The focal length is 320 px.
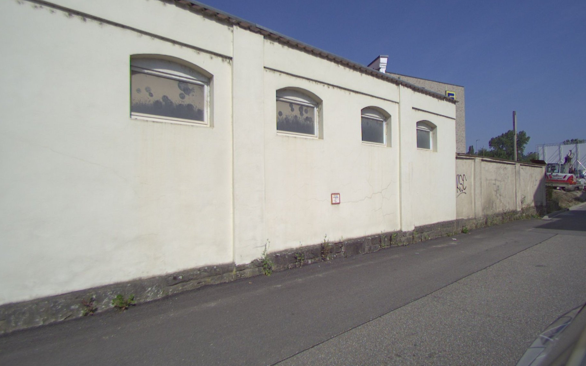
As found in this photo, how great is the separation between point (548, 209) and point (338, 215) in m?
16.3

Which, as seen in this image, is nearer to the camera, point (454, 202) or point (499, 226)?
point (454, 202)

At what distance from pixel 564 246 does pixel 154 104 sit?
933 centimetres

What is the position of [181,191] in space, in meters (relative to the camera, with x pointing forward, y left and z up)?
(4.49, 1.57, -0.12)

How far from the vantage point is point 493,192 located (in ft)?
39.4

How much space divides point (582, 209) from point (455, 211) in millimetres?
14671

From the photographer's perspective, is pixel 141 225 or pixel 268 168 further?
pixel 268 168

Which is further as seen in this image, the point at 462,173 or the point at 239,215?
the point at 462,173

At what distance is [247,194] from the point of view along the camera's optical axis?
16.8 ft

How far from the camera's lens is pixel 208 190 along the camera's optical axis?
187 inches

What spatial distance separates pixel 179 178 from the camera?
447 cm

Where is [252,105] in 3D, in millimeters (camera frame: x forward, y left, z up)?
(5209, 655, 1228)

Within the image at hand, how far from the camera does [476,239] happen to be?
885 cm

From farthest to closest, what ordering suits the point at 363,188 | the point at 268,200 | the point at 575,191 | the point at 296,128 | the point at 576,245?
the point at 575,191 > the point at 576,245 > the point at 363,188 > the point at 296,128 > the point at 268,200

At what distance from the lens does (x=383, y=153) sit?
759cm

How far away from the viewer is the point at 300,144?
5952 mm

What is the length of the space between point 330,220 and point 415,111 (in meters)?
4.17

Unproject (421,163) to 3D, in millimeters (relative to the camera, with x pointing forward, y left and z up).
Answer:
(8678, -3471, 499)

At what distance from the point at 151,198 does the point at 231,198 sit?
3.94 ft

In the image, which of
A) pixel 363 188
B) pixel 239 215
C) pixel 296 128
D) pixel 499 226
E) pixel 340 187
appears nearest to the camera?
pixel 239 215

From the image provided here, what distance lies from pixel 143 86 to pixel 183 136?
2.65 ft

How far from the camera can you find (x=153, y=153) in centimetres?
421

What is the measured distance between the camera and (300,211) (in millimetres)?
5886
